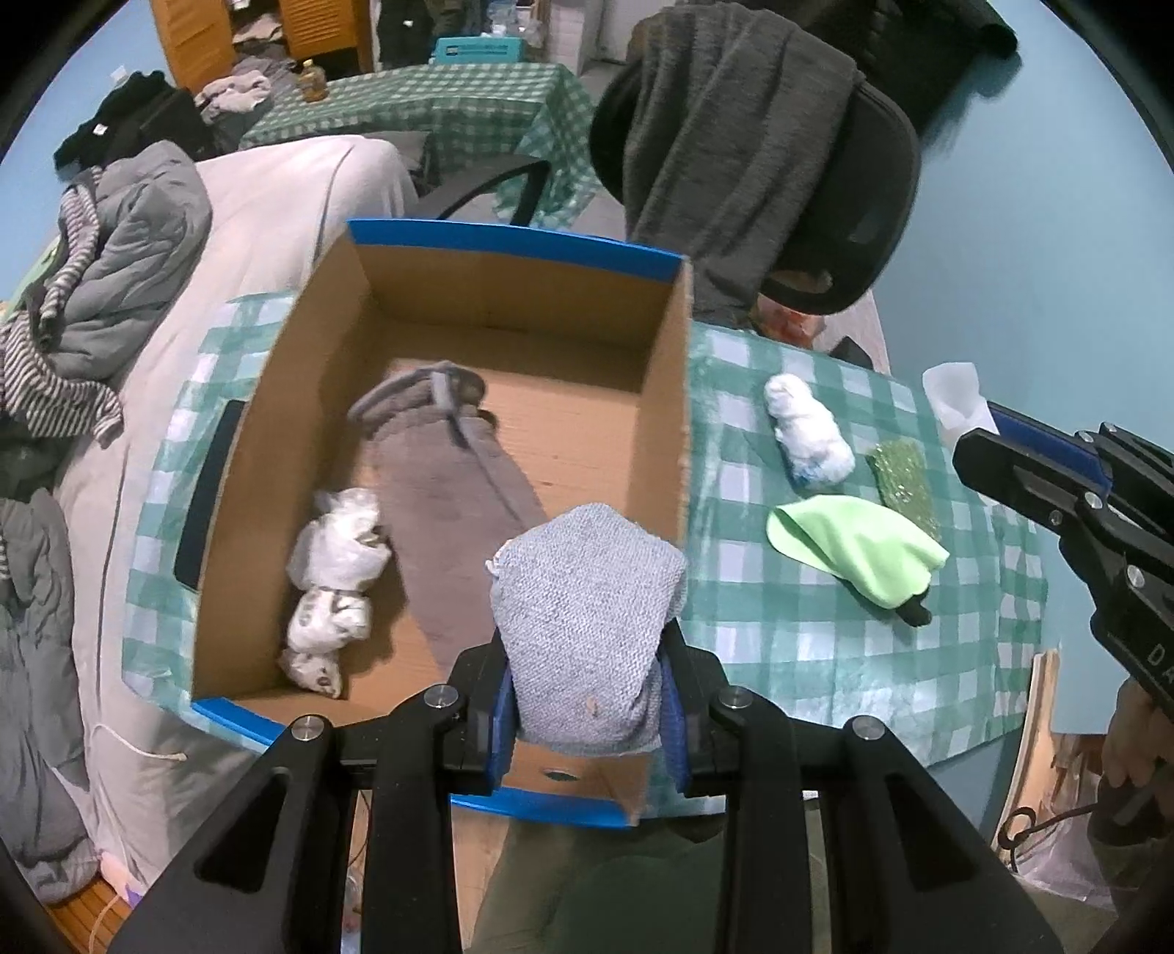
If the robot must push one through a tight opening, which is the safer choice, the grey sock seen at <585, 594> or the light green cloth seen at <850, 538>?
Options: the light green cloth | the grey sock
the grey sock
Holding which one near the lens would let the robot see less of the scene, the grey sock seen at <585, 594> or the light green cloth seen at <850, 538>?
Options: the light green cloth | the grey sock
the light green cloth
